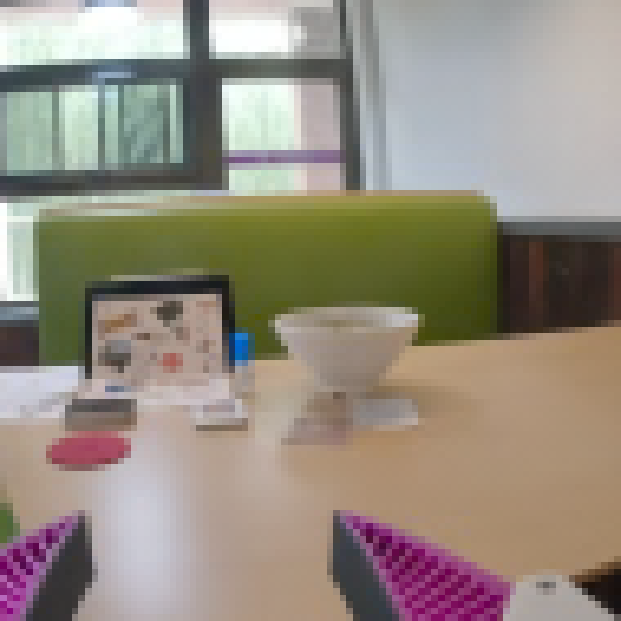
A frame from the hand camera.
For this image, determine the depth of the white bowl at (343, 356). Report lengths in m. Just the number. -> 0.71
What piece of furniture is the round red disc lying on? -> The round red disc is lying on the table.
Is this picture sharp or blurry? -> The picture is quite blurry, with little fine detail visible.
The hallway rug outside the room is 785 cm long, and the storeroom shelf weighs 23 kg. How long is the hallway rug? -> 785 cm
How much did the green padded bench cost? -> I can't tell the price of the bench from a photo.
